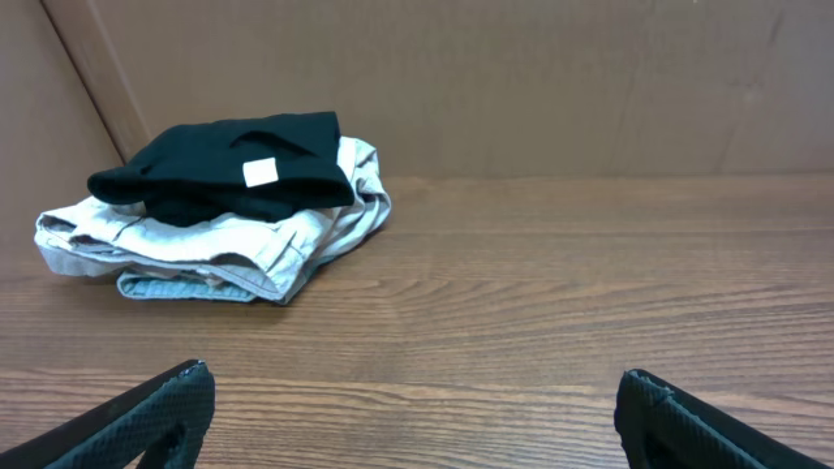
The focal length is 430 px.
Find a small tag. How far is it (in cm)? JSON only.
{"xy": [262, 168], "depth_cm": 35.9}
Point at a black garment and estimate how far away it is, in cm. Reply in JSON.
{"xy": [180, 176], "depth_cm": 33.5}
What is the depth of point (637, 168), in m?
0.586
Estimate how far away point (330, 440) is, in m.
0.265
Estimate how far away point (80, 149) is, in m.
0.600
